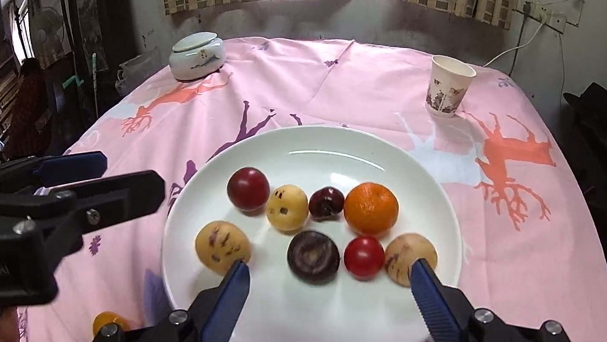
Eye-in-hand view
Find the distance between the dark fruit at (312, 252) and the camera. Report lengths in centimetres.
It's roughly 20 centimetres from the lens.
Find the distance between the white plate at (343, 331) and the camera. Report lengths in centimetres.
It's roughly 18 centimetres from the lens.
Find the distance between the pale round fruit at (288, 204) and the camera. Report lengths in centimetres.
It's roughly 21 centimetres from the lens.
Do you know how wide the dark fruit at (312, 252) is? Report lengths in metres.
Approximately 0.04 metres.
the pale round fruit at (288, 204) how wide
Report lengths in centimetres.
The pale round fruit at (288, 204): about 4 centimetres.
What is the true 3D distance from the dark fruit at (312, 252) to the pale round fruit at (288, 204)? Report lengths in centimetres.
Close to 4 centimetres.
